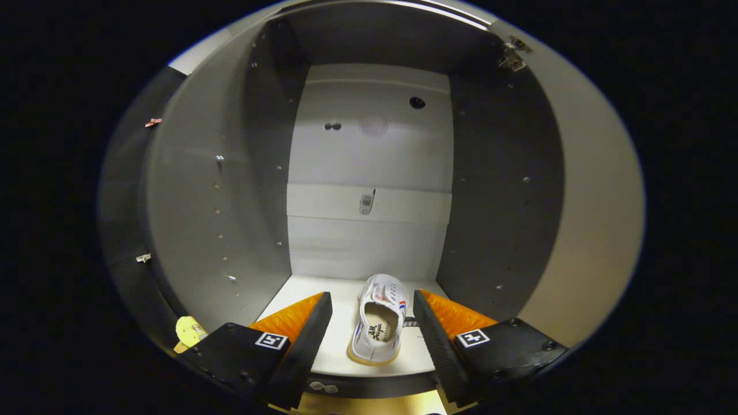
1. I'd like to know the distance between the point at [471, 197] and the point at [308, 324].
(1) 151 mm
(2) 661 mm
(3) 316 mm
(3)
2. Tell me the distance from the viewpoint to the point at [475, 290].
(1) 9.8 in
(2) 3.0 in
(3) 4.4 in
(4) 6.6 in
(1)
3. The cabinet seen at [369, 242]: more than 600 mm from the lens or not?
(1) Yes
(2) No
(2)
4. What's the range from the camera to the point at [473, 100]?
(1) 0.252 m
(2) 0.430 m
(1)
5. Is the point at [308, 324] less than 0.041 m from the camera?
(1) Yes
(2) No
(2)
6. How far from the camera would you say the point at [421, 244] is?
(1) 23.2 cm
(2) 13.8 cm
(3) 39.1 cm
(3)
